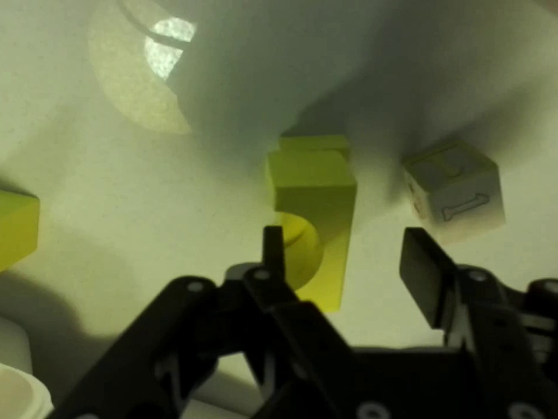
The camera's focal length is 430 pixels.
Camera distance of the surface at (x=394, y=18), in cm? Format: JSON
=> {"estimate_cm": 16.4}
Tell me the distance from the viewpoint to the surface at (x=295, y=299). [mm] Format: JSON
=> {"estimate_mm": 114}
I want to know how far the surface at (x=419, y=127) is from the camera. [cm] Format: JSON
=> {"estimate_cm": 18.9}
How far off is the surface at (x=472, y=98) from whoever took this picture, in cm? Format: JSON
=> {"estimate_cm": 18.5}
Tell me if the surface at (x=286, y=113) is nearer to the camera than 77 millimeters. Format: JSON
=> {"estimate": false}
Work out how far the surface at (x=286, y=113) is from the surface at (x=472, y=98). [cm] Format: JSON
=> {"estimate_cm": 8.0}
